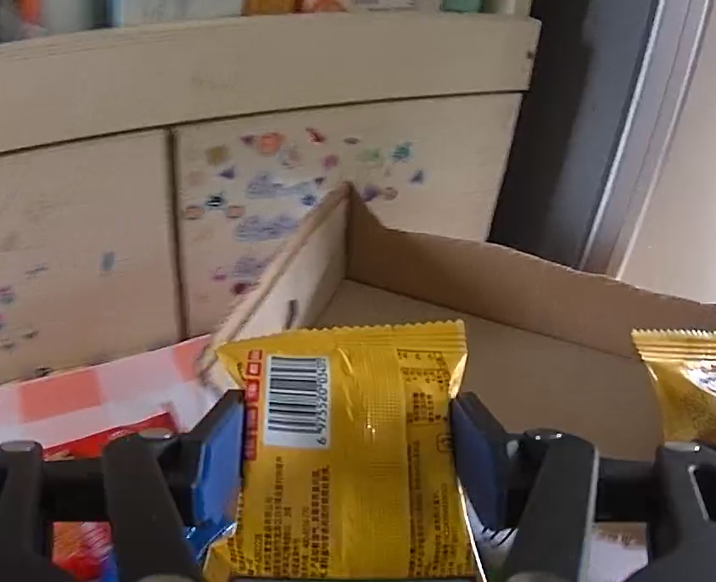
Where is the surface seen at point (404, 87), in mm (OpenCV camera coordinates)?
(30, -132, 398)

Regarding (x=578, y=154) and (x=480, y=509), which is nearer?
(x=480, y=509)

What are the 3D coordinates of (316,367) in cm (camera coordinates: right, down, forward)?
(-1.0, 1.8, 14.8)

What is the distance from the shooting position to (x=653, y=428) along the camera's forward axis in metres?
0.365

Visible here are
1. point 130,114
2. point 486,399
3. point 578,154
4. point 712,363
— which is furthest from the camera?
point 578,154

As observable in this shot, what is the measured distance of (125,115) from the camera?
1.045 ft

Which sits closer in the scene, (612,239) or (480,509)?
(480,509)

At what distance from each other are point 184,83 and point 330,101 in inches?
3.73

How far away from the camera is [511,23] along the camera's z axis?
1.340ft

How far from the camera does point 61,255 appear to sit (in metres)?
0.347

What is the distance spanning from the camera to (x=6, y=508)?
0.072 m

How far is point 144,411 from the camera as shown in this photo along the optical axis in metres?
0.367

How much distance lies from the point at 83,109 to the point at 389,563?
0.923 feet

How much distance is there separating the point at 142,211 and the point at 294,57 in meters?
0.128

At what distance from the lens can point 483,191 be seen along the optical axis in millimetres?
492

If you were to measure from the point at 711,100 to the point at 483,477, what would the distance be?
422 mm

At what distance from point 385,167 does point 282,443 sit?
31.9cm

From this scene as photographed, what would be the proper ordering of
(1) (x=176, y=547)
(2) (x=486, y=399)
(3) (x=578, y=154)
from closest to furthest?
(1) (x=176, y=547) → (2) (x=486, y=399) → (3) (x=578, y=154)

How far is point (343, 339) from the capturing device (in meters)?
0.155

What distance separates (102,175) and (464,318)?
0.843 ft

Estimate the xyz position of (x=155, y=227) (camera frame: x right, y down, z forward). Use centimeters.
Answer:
(-12.3, -3.8, 37.0)

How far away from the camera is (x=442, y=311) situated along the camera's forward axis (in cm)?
44.3

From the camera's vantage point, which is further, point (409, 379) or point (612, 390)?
point (612, 390)
